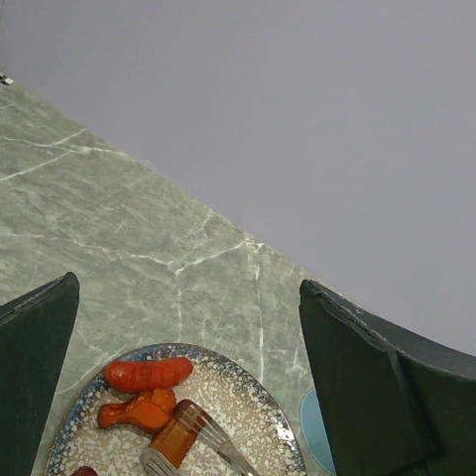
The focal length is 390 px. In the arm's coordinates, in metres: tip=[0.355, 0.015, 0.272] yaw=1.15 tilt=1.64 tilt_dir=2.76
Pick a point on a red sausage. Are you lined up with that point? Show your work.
Red sausage: at (130, 377)
Going straight down, the gripper lands at: (20, 452)
Gap right in the picture ~ 0.068 m
Gap up in the picture ~ 0.064 m
Picture right, in the arm's axes = (cos(yaw), sin(yaw)) = (cos(1.15), sin(1.15)) = (0.408, 0.913)
Picture up, in the arm's axes = (-sin(yaw), cos(yaw)) = (-0.913, 0.408)
Move = gap right * picture right + gap up * picture up = 0.068 * (0.408, 0.913) + 0.064 * (-0.913, 0.408) = (-0.031, 0.088) m
Goal = tip + move = (0.355, 0.015) + (-0.031, 0.088) = (0.324, 0.103) m
Length of the move = sqrt((-0.031)**2 + 0.088**2) = 0.093 m
Lined up (within 0.02 m)? 0.093 >= 0.02, so no
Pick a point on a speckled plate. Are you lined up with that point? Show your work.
Speckled plate: at (218, 386)
Going straight down, the gripper lands at: (20, 452)
Gap right in the picture ~ 0.183 m
Gap up in the picture ~ 0.094 m
Picture right, in the arm's axes = (cos(yaw), sin(yaw)) = (cos(1.15), sin(1.15)) = (0.408, 0.913)
Picture up, in the arm's axes = (-sin(yaw), cos(yaw)) = (-0.913, 0.408)
Move = gap right * picture right + gap up * picture up = 0.183 * (0.408, 0.913) + 0.094 * (-0.913, 0.408) = (-0.011, 0.205) m
Goal = tip + move = (0.355, 0.015) + (-0.011, 0.205) = (0.344, 0.220) m
Length of the move = sqrt((-0.011)**2 + 0.205**2) = 0.205 m
Lined up (within 0.02 m)? 0.205 >= 0.02, so no
